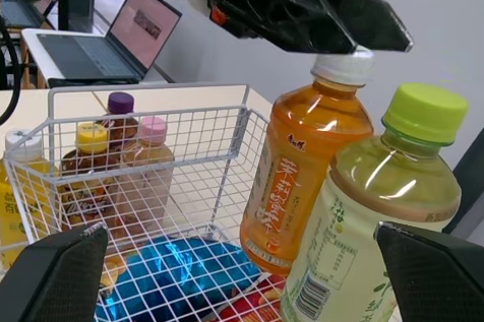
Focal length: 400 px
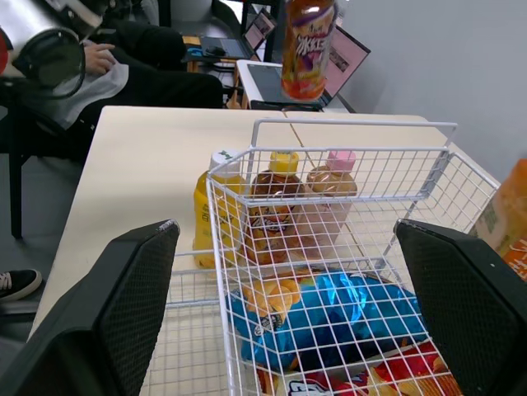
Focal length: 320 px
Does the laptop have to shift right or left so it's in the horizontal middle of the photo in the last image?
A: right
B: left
B: left
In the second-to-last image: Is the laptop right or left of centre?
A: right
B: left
B: left
